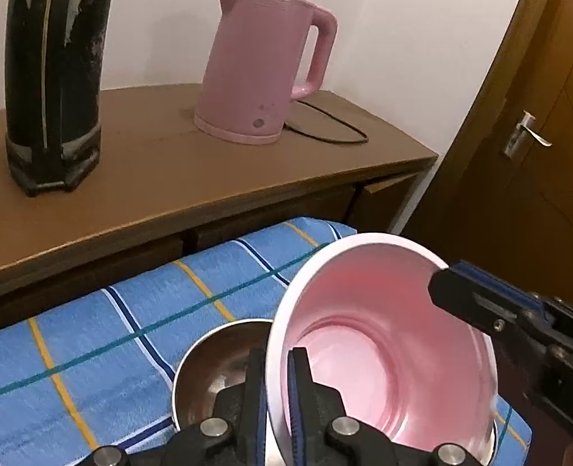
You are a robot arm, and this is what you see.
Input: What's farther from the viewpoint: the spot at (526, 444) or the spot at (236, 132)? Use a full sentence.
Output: Of the spot at (526, 444) and the spot at (236, 132), the more remote from the camera is the spot at (236, 132).
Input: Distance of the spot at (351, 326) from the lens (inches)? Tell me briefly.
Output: The spot at (351, 326) sits 6.7 inches from the camera.
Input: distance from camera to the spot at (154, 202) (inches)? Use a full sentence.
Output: In this image, the depth of the spot at (154, 202) is roughly 12.7 inches.
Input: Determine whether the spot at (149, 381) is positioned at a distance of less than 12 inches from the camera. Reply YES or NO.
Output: YES.
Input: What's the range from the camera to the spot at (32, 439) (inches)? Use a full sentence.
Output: The distance from the camera to the spot at (32, 439) is 6.0 inches.
